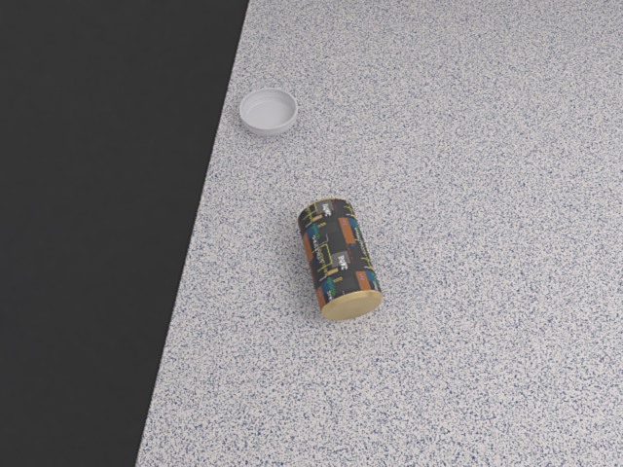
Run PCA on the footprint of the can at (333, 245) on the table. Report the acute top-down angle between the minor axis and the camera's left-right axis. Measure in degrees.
13
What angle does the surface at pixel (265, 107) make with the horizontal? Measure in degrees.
1
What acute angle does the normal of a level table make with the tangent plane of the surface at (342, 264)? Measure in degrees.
84
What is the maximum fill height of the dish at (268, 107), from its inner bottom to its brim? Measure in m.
0.02
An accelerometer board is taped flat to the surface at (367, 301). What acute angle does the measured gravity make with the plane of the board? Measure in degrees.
1
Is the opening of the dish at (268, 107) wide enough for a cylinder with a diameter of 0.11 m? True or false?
false
